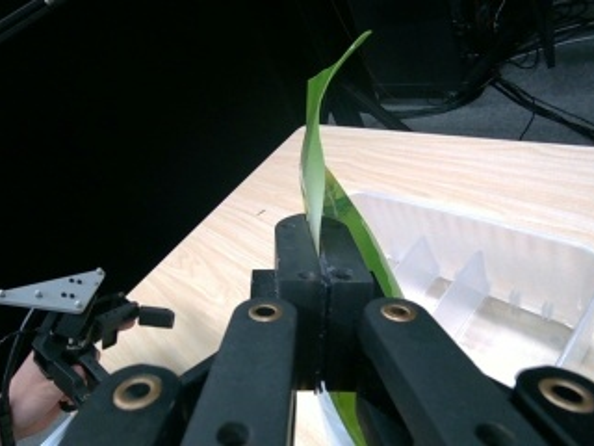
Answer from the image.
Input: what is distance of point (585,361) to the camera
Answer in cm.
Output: 31.2
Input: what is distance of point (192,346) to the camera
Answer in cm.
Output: 49.9
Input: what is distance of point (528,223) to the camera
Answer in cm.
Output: 42.0
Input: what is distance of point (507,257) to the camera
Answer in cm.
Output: 33.4
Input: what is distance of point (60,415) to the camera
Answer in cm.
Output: 39.0
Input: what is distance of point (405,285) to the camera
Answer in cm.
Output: 39.3
